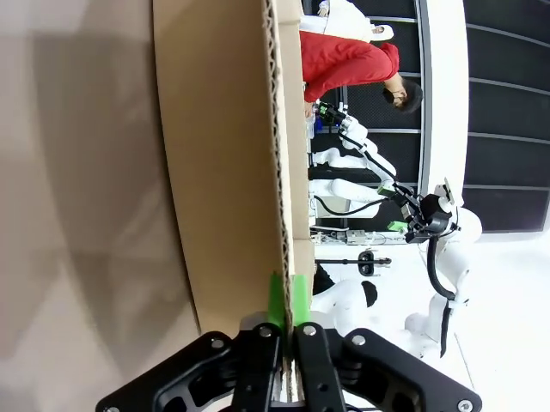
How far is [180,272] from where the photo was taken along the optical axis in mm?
255

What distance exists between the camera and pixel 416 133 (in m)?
4.400

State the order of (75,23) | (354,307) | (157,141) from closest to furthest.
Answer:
(75,23) < (157,141) < (354,307)

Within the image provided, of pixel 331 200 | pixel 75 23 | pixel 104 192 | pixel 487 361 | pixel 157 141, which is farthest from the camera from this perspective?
pixel 487 361

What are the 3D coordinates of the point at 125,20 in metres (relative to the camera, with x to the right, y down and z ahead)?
(-0.099, -0.127, 0.164)

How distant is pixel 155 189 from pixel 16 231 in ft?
0.405

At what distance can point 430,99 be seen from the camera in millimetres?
3978

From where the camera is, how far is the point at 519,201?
13.906ft

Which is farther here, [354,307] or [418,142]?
[418,142]

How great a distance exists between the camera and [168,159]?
0.721ft

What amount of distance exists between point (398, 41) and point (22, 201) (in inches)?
191.26

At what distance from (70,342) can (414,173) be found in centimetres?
518.7

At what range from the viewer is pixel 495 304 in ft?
10.216

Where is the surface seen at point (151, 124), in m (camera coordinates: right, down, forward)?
(-0.090, -0.063, 0.210)

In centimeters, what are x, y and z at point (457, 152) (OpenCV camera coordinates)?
(281.0, -89.7, 416.7)

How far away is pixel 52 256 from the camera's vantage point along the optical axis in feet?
0.407

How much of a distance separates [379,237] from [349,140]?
3541mm

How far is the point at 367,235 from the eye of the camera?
510.7cm

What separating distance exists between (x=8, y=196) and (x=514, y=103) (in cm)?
549.0

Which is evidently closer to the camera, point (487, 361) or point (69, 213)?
point (69, 213)

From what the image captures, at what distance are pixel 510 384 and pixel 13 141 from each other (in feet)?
11.599

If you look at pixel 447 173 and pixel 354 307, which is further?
pixel 447 173

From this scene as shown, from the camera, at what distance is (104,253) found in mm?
163
